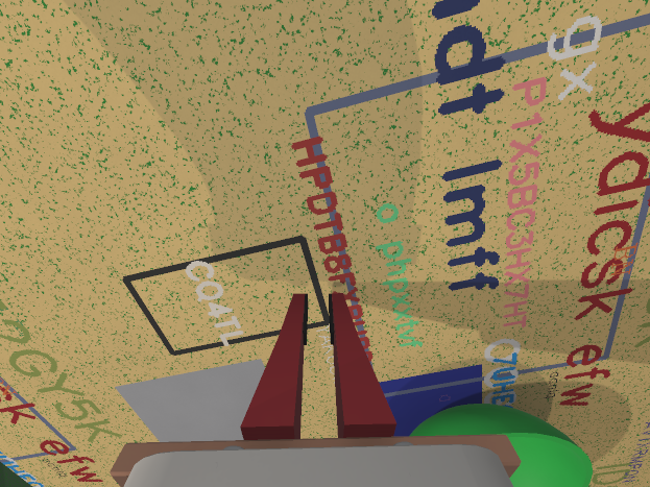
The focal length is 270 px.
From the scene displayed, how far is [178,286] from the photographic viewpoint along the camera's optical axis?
12.1 cm

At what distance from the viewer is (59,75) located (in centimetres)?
8.8

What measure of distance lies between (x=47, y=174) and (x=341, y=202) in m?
0.112

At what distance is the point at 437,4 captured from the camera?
8.2cm

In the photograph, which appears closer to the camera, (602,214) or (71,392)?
(602,214)

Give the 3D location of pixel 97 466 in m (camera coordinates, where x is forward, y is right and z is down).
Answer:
(0.178, -0.153, 0.150)

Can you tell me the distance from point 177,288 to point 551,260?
168mm

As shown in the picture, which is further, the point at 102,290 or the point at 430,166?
the point at 102,290

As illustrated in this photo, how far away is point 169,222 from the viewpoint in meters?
0.109

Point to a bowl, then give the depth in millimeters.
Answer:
(536, 455), 156 millimeters

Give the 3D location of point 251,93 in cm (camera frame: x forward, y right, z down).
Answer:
(9.1, -2.5, -5.1)

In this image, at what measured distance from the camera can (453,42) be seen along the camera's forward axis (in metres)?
0.086

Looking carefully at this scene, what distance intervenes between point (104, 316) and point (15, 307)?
0.040 meters

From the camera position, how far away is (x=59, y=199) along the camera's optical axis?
10.5 centimetres

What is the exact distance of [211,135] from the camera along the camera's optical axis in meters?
0.096

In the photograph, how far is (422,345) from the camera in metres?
0.138

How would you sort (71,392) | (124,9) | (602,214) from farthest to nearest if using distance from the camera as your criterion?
1. (71,392)
2. (602,214)
3. (124,9)

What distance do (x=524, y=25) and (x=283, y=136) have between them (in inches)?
3.29
